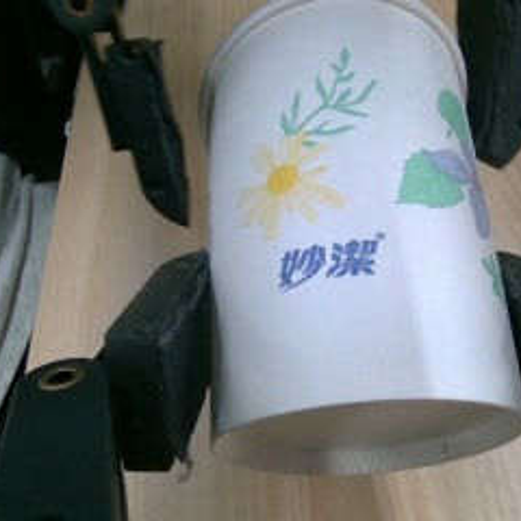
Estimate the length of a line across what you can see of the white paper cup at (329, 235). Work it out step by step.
True span: about 4.7 cm
Endpoints: (212, 240), (487, 230)
Apparent span = sqrt((487 - 212)^2 + (240 - 230)^2) = 275 px
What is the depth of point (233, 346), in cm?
7.4
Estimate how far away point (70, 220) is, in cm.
24.2
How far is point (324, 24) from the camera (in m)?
0.083
